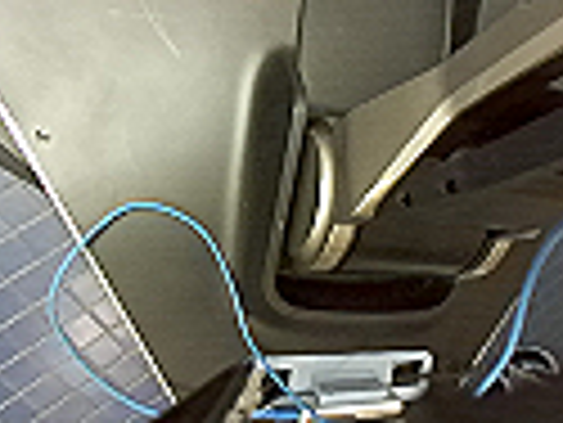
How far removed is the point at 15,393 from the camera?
2.125ft

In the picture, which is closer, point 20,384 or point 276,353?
point 276,353

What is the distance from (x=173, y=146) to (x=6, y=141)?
116mm

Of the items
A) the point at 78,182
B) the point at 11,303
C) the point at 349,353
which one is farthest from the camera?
the point at 11,303

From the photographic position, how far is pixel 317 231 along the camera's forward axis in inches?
11.31

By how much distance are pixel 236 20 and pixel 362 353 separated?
32.9cm

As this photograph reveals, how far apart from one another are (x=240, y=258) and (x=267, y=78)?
15.2 cm

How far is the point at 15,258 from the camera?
60.5 centimetres

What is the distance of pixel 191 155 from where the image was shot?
1.084ft

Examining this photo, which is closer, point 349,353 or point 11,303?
point 349,353

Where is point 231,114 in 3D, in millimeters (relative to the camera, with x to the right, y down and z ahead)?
(-40, -79, 337)

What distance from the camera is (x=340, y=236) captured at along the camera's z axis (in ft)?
0.931

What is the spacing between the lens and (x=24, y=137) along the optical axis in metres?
0.293

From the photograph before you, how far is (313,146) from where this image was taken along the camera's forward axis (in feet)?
1.003

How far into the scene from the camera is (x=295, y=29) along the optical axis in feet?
1.131

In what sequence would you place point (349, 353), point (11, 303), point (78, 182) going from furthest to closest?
point (11, 303)
point (349, 353)
point (78, 182)

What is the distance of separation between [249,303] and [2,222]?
44.2 cm

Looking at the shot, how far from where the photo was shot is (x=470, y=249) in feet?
1.105

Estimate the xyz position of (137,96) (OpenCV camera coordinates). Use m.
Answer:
(-0.109, -0.087, 0.314)

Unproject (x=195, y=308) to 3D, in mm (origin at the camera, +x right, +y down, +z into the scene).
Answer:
(-72, 82, 344)

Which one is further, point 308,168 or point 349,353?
point 349,353

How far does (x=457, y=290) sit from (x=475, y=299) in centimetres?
5.0

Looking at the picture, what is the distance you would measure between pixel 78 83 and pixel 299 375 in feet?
1.018
